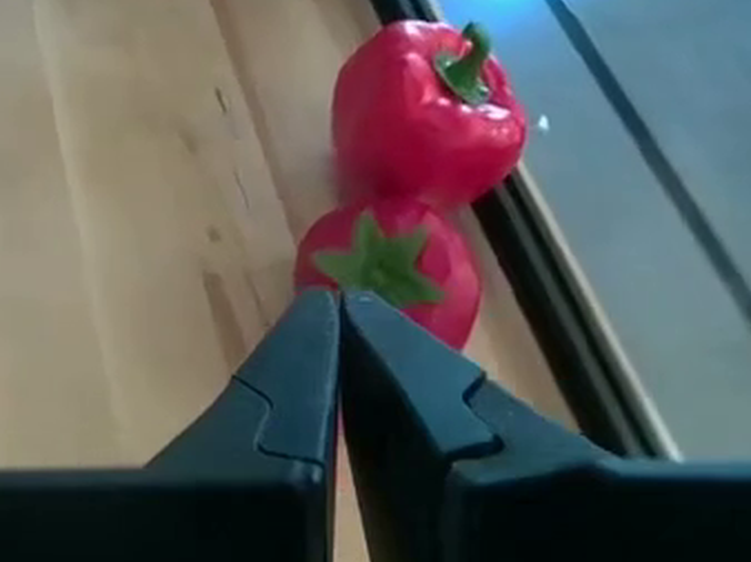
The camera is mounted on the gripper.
Q1. Measure how far the red bell pepper at [427, 114] is from the gripper's fingertips.
A1. 17.4 cm

